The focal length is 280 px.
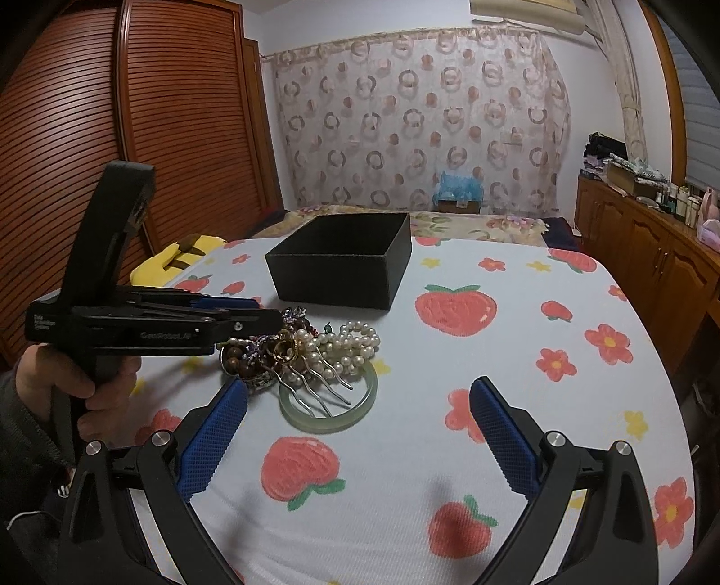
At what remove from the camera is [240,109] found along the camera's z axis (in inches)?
40.95

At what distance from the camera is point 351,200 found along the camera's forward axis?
2210 mm

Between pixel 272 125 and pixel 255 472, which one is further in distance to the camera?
pixel 272 125

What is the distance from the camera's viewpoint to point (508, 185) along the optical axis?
1718 mm

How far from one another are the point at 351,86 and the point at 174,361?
7.308 ft

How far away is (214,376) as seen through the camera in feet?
0.711

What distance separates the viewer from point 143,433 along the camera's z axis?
0.162m

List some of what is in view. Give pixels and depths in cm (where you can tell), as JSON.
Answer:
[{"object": "metal hair comb", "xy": [321, 383], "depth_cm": 20.0}, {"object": "green jade bangle", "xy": [329, 407]}, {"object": "slatted wooden wardrobe", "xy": [113, 149]}, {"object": "yellow plush toy", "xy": [180, 254], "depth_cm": 68.9}]

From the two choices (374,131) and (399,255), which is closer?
(399,255)

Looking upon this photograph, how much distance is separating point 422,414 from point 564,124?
89.57 inches

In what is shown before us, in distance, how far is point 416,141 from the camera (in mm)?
1788

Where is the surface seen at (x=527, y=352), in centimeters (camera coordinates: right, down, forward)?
(13.6, 3.9, 19.1)

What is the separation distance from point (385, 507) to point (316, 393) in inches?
3.81

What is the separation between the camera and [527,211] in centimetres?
174.3

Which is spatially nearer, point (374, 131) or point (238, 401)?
point (238, 401)

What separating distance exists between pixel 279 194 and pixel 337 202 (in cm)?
54.3

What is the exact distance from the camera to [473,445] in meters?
0.141

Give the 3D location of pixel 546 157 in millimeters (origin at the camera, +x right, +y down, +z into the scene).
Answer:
(1370, -1066, 1462)
